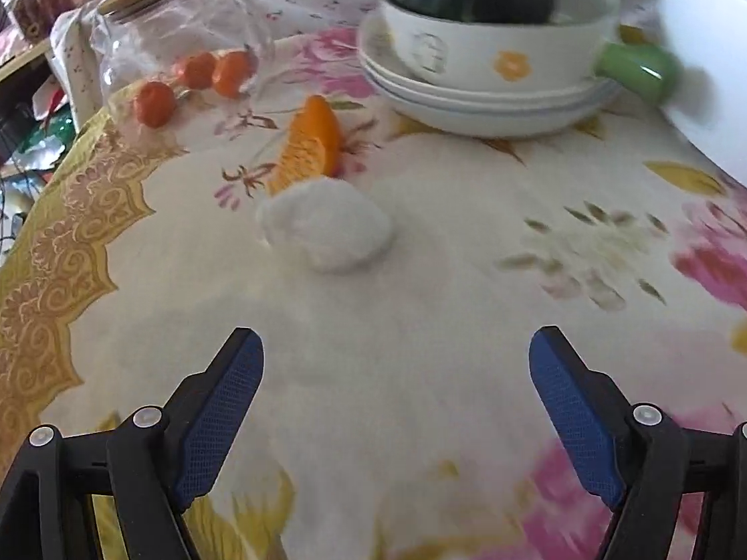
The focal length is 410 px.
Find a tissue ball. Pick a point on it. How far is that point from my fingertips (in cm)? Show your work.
Where the fingertips would meet: at (401, 337), depth ≈ 12.9 cm
Tissue ball: at (328, 225), depth ≈ 17.5 cm
Ahead = object depth − fingertip depth = 17.5 − 12.9 = 4.6 cm
Right of the fingertips ≈ -3.1 cm
Down from the fingertips ≈ -3.6 cm
Distance = √(ahead² + right² + down²) = √(4.6² + (-3.1)² + (-3.6)²) = 6.6 cm
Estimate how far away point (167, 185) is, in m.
0.25
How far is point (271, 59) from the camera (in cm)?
33.2
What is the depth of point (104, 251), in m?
0.22
